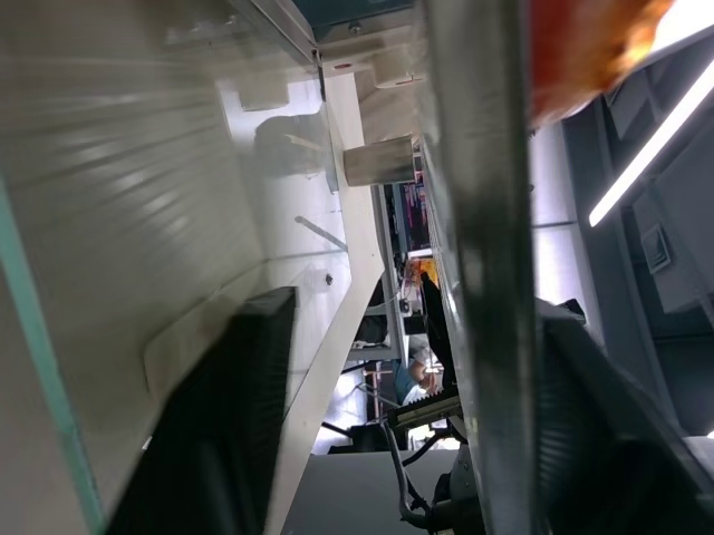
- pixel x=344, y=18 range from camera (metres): 0.281
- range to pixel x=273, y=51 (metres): 0.222
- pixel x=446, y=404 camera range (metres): 0.230
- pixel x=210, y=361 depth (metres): 0.072
